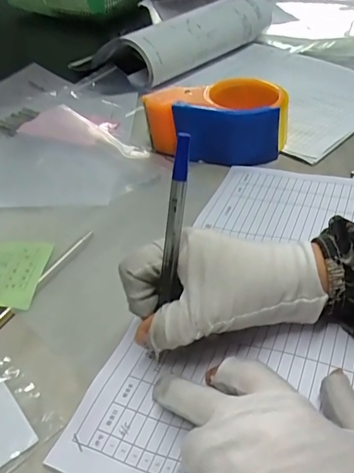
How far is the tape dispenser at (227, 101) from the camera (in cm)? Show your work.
Edges: (145, 116), (288, 112)
Real size ≈ 14.8 cm
Apparent size = sqrt((288 - 145)^2 + (116 - 112)^2) = 143 px
Focal length ≈ 410 px
Distance = focal length * real size / apparent size = 410 * 14.8 / 143 = 42.4 cm
